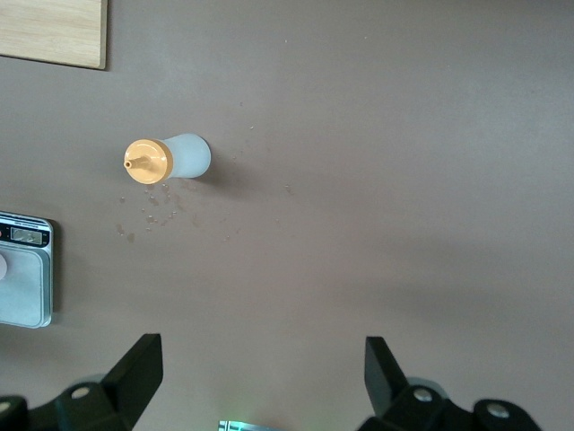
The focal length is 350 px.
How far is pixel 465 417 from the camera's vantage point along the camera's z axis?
0.10m

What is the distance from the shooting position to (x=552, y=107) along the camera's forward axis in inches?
20.29

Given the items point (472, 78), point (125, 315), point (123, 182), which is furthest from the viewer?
point (125, 315)

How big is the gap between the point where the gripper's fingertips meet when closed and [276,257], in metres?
0.43

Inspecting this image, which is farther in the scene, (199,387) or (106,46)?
(199,387)

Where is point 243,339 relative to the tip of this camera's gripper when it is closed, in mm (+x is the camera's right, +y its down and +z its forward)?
(-73, 164, 468)

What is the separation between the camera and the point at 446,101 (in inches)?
20.60

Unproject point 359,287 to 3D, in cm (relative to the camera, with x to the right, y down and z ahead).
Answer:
(12.0, 12.1, 59.5)

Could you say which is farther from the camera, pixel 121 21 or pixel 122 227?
pixel 122 227

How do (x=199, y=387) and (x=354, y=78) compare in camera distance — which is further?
(x=199, y=387)

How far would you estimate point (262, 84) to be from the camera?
1.756ft

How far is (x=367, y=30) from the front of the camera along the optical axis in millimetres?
509

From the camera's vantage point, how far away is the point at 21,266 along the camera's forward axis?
0.59 m

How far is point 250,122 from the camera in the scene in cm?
54.9

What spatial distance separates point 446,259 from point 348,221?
17.5 cm

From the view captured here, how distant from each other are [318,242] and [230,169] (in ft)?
0.62

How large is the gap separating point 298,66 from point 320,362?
0.51m

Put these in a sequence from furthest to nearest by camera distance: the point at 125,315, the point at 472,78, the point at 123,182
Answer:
1. the point at 125,315
2. the point at 123,182
3. the point at 472,78

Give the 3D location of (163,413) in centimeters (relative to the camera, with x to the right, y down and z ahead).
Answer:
(-24.8, 38.8, 67.9)

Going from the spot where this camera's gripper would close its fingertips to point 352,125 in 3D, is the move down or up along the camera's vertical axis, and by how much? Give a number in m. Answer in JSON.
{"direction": "up", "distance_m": 0.202}

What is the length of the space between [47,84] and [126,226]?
25.9 cm

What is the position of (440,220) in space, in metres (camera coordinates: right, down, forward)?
(0.246, 0.006, 0.562)

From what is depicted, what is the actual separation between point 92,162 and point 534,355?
2.710 feet

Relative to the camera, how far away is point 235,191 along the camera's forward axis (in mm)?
574

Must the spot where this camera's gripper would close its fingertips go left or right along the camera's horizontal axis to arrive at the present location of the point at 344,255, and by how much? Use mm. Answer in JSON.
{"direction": "right", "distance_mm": 104}

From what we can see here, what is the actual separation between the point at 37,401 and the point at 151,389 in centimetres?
77.4

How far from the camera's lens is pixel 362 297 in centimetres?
59.8
